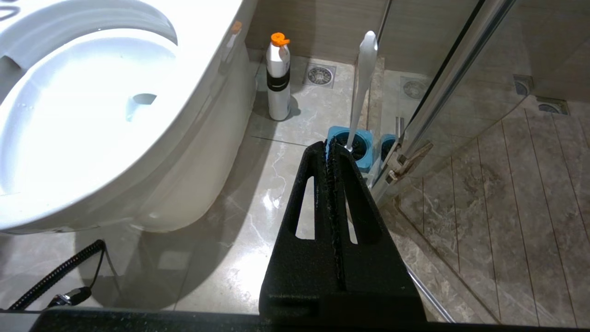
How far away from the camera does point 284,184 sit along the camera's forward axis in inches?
31.18

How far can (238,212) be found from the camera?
75.1cm

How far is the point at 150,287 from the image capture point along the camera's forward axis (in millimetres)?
674

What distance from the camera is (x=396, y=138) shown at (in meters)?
0.479

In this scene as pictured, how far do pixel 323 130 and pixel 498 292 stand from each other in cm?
58.3

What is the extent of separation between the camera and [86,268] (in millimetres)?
692

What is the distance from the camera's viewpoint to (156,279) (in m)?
0.681

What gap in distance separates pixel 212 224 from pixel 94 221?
345 mm

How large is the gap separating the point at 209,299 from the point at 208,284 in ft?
0.105

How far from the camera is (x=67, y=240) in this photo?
2.366ft

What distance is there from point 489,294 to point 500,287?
0.105ft

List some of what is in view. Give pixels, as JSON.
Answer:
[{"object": "toilet brush", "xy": [361, 82]}]

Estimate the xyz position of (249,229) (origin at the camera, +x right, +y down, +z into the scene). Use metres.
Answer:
(-0.112, 0.156, 0.732)

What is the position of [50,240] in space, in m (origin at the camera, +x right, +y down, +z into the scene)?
(-0.601, 0.182, 0.721)

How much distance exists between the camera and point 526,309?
63.2 centimetres
